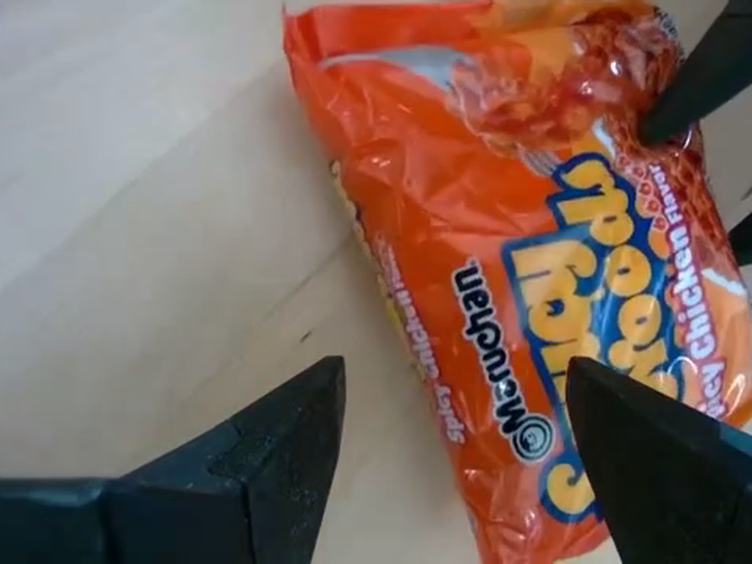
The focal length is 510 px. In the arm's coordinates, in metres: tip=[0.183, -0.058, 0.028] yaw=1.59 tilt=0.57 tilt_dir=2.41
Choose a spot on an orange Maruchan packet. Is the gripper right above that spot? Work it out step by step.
Orange Maruchan packet: pixel (539, 226)
Going straight down, the gripper lands at: (424, 368)
Offset right in the picture ≈ 0.025 m
Offset up in the picture ≈ 0.035 m
Picture right, in the arm's axes = (cos(yaw), sin(yaw)) = (cos(1.59), sin(1.59)) = (-0.019, 1.000)
Picture up, in the arm's axes = (-sin(yaw), cos(yaw)) = (-1.000, -0.019)
Move = offset right * picture right + offset up * picture up = 0.025 * (-0.019, 1.000) + 0.035 * (-1.000, -0.019) = (-0.035, 0.024) m
New position = tip + move = (0.183, -0.058) + (-0.035, 0.024) = (0.148, -0.034) m
Distance to move = sqrt((-0.035)^2 + 0.024^2) = 0.042 m
Lined up (within 0.02 m)? 0.042 >= 0.02, so no
